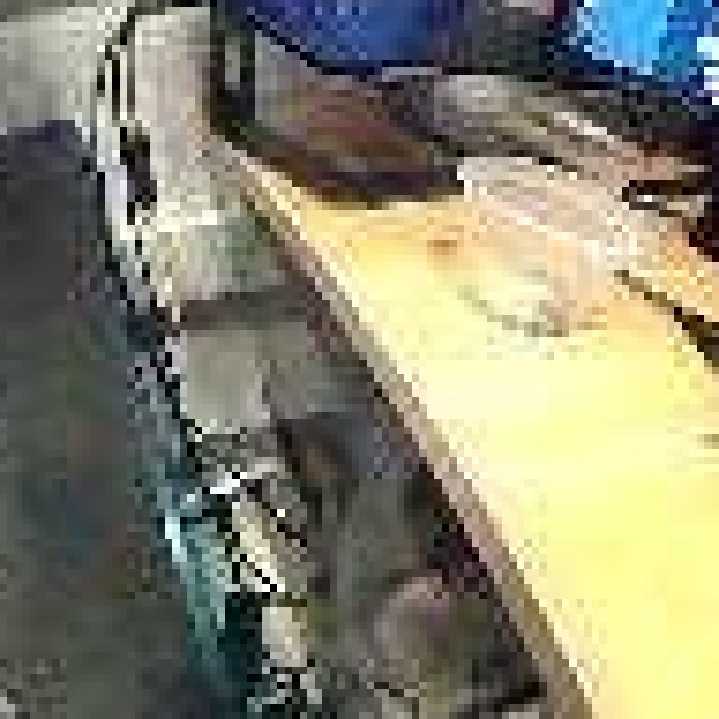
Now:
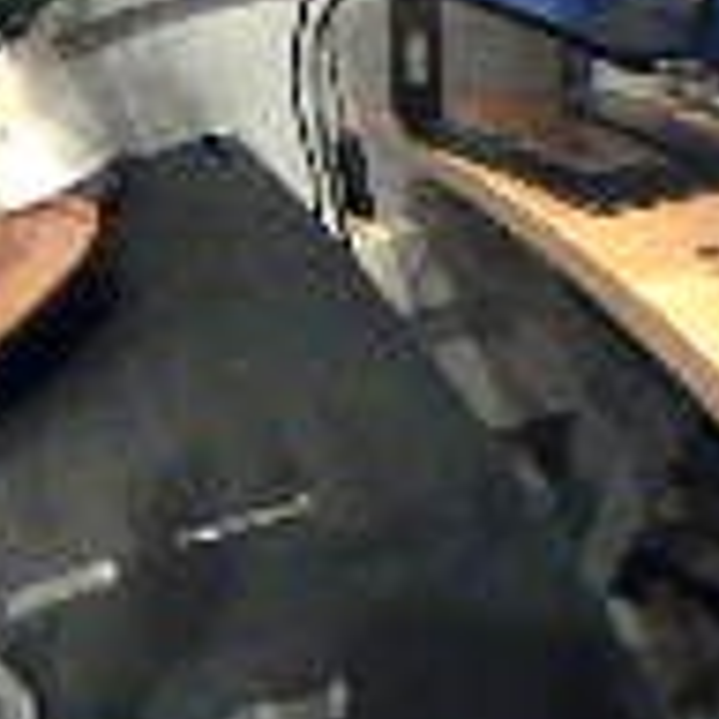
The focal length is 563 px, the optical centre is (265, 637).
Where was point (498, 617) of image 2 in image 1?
[86, 515]
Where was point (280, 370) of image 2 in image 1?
[4, 336]
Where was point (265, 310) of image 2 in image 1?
[14, 287]
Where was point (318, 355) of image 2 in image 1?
[35, 325]
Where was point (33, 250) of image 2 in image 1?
out of view
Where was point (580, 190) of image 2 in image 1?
[337, 188]
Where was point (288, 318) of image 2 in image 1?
[27, 294]
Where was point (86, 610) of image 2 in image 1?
out of view
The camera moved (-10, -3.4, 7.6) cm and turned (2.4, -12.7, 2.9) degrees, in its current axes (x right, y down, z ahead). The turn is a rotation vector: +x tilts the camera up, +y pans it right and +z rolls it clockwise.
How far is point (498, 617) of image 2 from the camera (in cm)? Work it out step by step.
Match in image 1: (86, 515)
Lens distortion: too large to triangulate
Depth by eye ≈ 17.3 cm
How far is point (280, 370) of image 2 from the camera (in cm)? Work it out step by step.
Match in image 1: (4, 336)
Lens distortion: too large to triangulate
Depth by eye ≈ 24.6 cm
